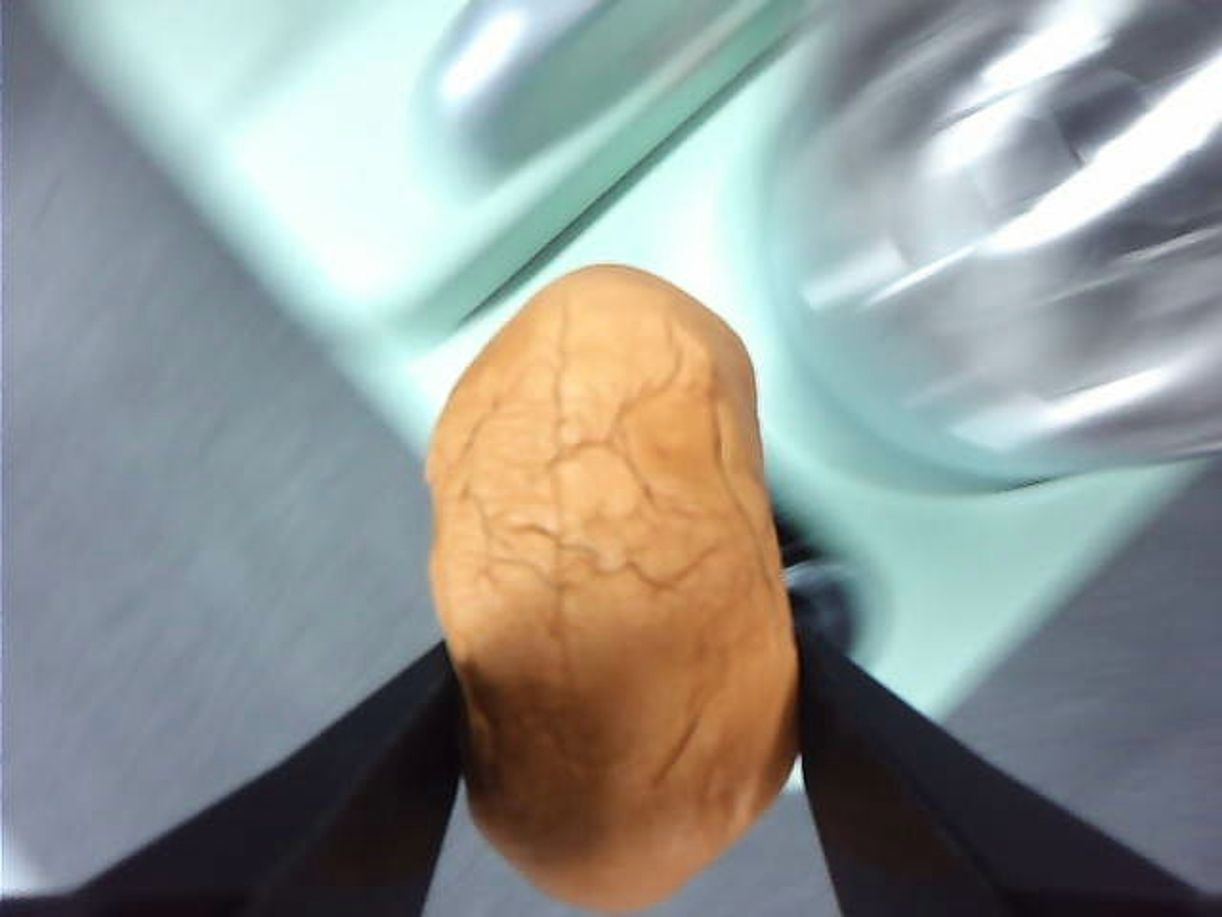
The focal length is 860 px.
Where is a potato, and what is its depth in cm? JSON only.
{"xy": [608, 591], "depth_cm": 10.7}
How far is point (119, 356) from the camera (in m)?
0.319
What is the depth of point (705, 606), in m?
0.108
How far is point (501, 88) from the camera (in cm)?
20.7
